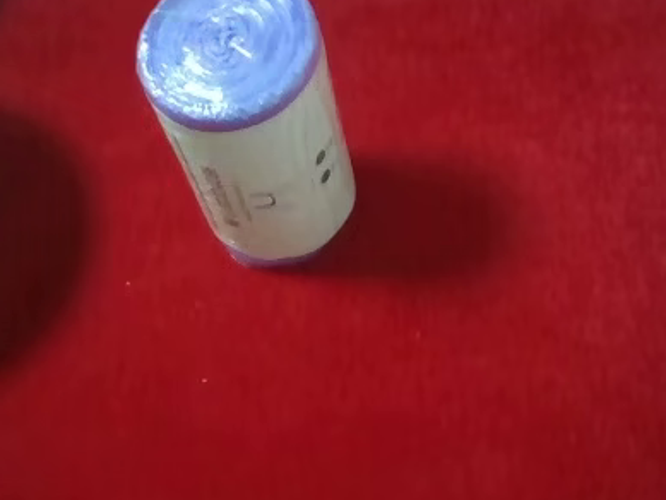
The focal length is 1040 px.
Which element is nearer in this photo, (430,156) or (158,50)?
(158,50)

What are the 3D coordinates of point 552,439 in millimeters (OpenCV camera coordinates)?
(83, 72, 395)

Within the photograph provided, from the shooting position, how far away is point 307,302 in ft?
1.42

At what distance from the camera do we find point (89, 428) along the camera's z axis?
0.42 m

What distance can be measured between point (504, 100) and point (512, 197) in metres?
0.05

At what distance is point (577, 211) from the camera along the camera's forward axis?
439 mm

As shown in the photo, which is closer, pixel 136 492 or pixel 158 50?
pixel 158 50

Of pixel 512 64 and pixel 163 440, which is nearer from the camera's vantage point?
pixel 163 440

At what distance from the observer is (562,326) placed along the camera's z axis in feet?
1.36

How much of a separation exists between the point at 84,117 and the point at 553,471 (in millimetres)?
266

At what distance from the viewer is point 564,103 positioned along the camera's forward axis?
0.47 m

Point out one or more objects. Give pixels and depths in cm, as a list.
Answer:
- cylinder (249, 115): 34.1 cm

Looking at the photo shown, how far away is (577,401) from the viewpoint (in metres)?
0.40

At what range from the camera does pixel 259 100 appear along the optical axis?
1.118ft

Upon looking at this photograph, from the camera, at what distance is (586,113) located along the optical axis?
0.46m

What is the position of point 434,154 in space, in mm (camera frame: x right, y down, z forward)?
(45, -42, 460)

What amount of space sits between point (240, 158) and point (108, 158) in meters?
0.14

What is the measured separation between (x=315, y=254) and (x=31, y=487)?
14.7 centimetres
